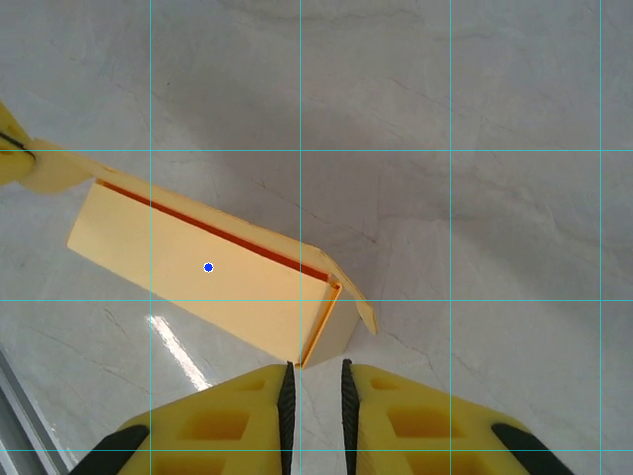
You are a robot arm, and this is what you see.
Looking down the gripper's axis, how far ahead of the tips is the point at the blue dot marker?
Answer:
9.1 cm
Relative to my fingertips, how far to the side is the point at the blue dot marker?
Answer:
5.1 cm to the left
